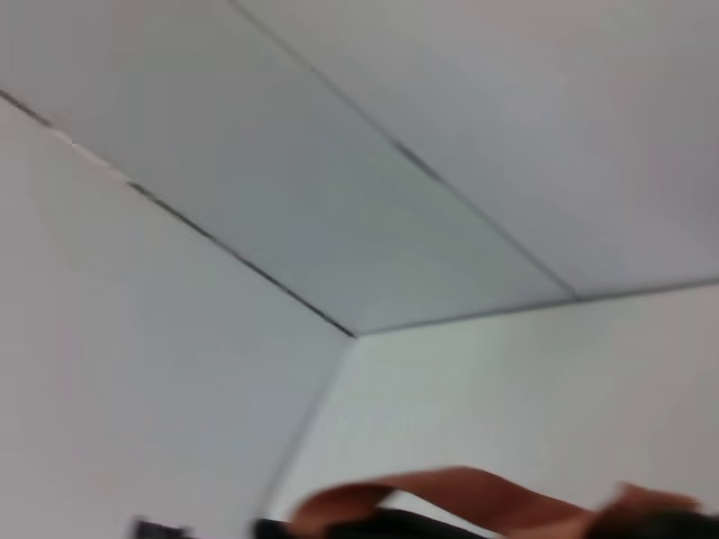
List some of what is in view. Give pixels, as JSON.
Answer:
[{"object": "orange-brown strap", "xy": [449, 494]}]

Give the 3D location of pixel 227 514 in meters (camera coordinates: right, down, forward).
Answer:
(-0.173, 0.303, 0.850)

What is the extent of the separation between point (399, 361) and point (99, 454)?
1.169 feet

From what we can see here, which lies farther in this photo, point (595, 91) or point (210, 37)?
point (210, 37)

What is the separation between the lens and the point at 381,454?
69.0 cm

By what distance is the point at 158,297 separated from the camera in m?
0.840

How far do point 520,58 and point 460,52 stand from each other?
0.040 meters

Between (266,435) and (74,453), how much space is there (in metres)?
0.232

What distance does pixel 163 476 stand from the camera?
814 mm

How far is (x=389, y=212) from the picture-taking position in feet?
2.042

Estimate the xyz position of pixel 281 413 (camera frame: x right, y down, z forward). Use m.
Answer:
(-0.114, 0.190, 0.907)

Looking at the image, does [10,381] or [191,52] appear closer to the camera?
[191,52]

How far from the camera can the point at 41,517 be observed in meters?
0.737

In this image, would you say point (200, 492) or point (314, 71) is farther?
point (200, 492)

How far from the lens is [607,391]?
501mm

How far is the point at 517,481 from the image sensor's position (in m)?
0.516

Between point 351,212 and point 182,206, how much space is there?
26.2 centimetres

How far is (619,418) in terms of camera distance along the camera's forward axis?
1.565 feet
